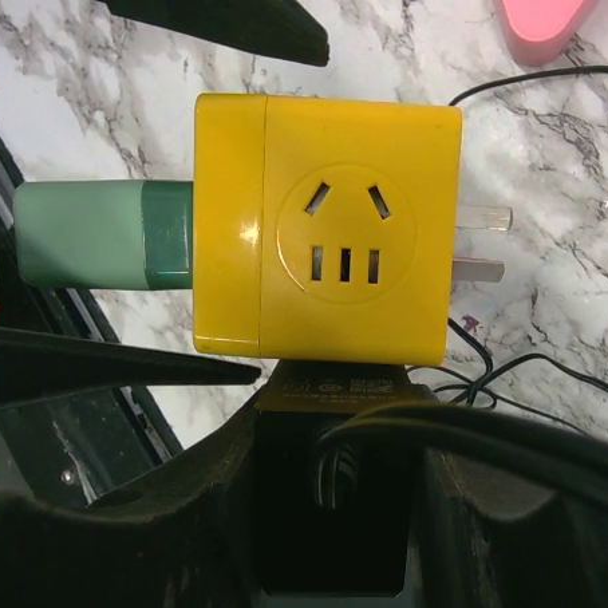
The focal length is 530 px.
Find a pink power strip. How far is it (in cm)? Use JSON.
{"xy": [551, 24], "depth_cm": 22.5}
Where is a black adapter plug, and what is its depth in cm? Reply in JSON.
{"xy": [342, 482], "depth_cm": 10.2}
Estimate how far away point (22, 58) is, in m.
0.412
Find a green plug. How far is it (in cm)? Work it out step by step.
Location: (86, 235)
Edges: (103, 181), (103, 288)
Apparent span = 288 - 181 = 107 px
Real span: about 2.5 cm
Depth = focal length * real span / apparent span = 530 * 2.5 / 107 = 12.4 cm
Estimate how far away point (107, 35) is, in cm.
37.4
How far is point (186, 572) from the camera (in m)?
0.074
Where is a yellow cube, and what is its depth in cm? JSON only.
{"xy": [328, 228], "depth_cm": 11.5}
